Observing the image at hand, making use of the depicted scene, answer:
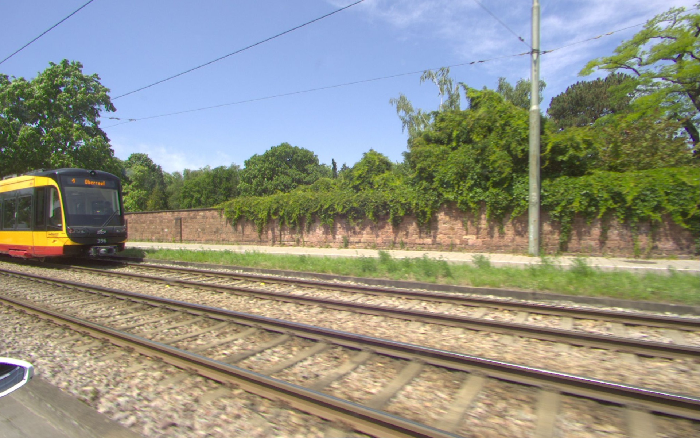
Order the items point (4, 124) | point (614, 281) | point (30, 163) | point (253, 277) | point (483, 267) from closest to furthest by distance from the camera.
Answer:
point (614, 281) < point (483, 267) < point (253, 277) < point (4, 124) < point (30, 163)

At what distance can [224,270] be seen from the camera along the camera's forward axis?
1156cm

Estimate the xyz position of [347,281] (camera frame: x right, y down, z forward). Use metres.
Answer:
(-0.07, 1.36, 9.02)

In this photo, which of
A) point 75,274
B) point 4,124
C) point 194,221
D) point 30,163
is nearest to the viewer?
point 75,274

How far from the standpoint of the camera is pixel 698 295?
235 inches

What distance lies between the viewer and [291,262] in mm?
11137

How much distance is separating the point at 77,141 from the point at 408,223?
35941 mm

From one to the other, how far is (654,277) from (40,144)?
4096 cm

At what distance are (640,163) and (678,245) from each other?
10.5 ft

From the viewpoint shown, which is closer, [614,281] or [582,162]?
[614,281]

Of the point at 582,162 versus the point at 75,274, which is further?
the point at 582,162

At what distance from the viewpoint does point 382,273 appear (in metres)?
9.12

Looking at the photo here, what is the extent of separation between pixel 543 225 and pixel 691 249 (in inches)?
155

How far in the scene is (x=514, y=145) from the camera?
42.0 feet

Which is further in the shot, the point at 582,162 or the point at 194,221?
the point at 194,221

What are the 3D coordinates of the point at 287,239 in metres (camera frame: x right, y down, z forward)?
(-3.21, 0.67, 18.30)

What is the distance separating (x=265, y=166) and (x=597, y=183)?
6618 cm

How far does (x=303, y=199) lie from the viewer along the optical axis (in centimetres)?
1746

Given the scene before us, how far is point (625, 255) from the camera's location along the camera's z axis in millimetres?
11434

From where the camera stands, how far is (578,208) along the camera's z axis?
464 inches

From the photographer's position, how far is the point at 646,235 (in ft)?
36.5

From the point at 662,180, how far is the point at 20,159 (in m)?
43.3

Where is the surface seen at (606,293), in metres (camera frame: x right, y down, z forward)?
(4.65, 1.18, 6.50)
